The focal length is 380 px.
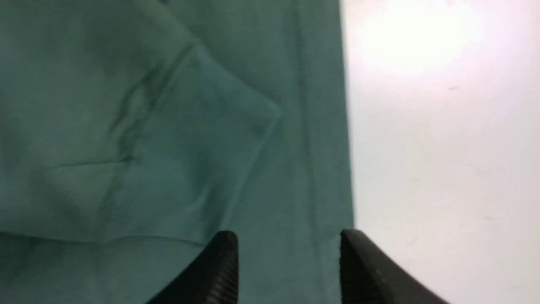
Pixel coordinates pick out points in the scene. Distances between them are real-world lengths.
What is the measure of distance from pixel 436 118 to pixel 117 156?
186mm

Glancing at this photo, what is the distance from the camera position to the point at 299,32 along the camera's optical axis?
196 millimetres

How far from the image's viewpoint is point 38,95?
6.59 inches

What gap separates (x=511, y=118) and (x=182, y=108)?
8.36 inches

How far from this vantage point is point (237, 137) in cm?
20.2

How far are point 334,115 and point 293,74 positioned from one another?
0.113 ft

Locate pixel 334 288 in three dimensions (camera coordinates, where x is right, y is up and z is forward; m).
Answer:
(0.037, -0.085, 0.252)

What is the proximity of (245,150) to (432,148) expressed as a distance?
0.402 feet

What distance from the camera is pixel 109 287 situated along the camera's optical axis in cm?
20.5

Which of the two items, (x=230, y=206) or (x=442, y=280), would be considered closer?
(x=230, y=206)

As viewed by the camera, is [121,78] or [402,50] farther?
[402,50]

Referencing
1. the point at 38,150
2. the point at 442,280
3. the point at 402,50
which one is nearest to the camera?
the point at 38,150

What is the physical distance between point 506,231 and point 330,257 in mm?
142

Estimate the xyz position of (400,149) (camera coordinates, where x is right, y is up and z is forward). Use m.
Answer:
(0.076, 0.006, 0.238)

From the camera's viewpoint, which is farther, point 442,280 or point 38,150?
point 442,280

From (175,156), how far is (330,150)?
8.8 centimetres

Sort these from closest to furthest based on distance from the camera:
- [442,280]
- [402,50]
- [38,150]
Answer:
[38,150]
[402,50]
[442,280]

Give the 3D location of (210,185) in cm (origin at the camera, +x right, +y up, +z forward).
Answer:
(-3.6, -1.4, 20.4)

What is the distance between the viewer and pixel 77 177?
0.182 metres

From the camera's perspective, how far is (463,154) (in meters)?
0.253

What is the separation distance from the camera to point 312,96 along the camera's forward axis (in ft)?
0.687

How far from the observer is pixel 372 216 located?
0.800 feet

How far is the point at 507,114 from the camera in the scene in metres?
0.253
